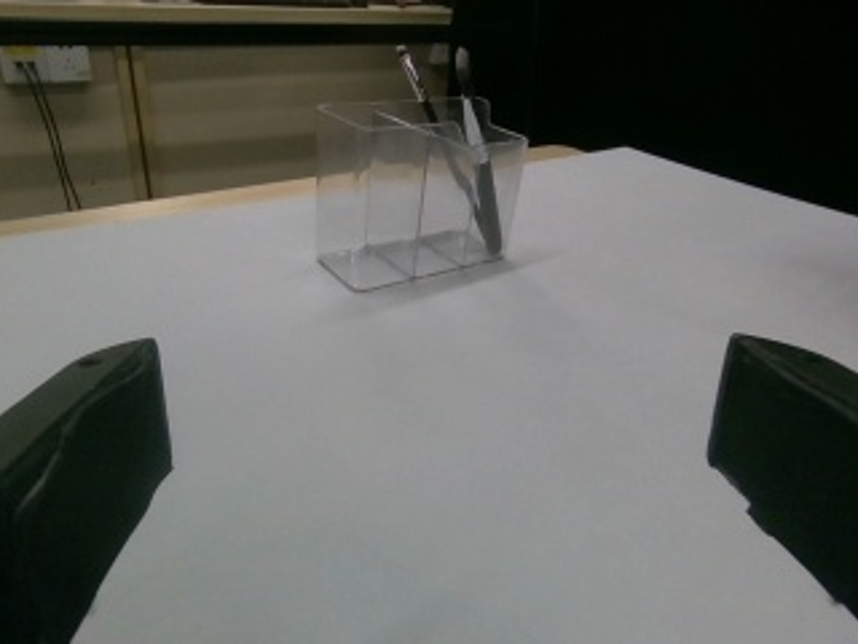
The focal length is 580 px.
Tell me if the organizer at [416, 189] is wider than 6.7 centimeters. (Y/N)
Y.

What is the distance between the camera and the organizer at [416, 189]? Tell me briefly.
The distance from the camera to the organizer at [416, 189] is 13.5 inches.

